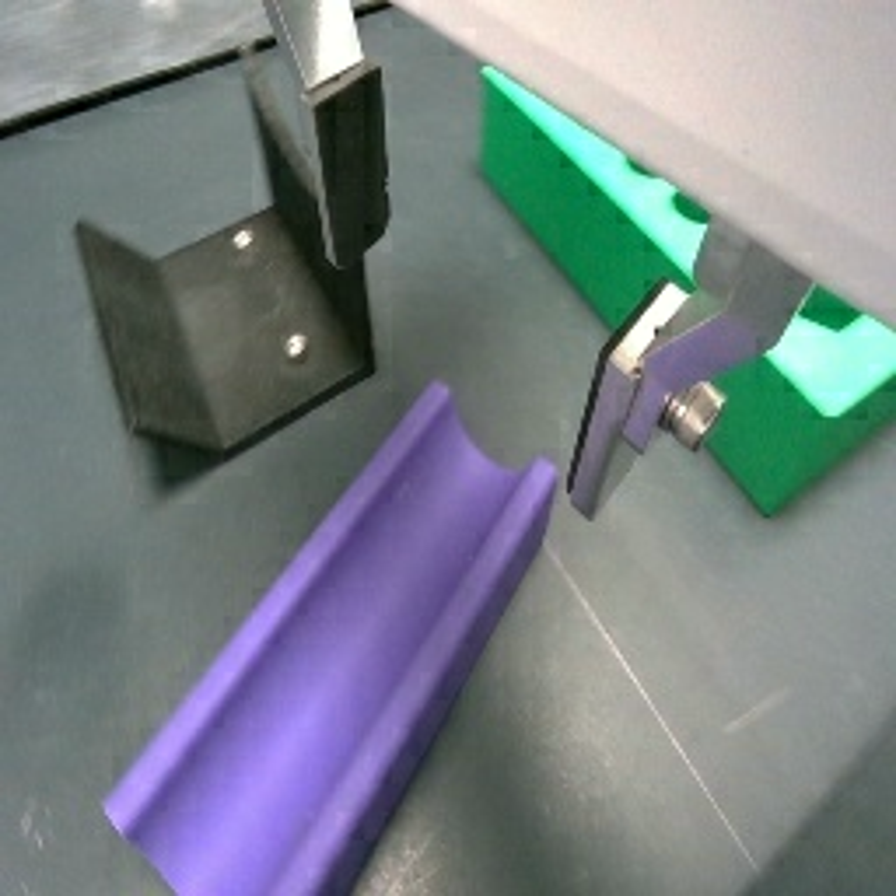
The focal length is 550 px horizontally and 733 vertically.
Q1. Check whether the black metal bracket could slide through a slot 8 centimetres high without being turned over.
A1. No.

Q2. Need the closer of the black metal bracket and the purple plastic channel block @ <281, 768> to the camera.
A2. purple plastic channel block

